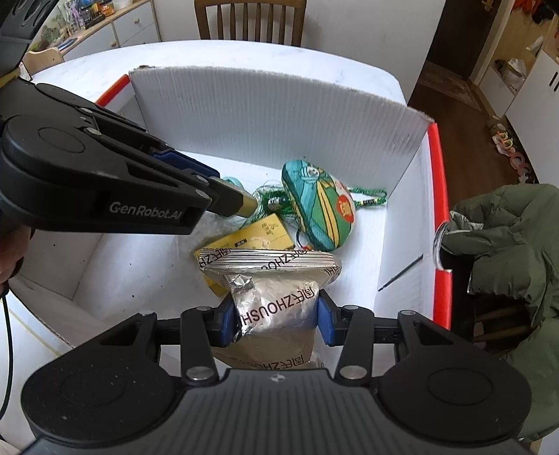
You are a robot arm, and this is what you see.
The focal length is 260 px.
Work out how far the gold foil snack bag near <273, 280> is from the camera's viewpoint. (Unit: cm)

About 13.1 cm

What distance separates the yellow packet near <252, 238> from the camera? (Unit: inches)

About 7.6 in

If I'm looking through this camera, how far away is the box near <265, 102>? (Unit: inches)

About 7.7 in

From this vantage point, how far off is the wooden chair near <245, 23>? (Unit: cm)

About 81.8 cm

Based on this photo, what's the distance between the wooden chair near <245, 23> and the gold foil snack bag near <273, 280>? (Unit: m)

About 1.131 m

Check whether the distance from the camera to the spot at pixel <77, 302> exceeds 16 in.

No

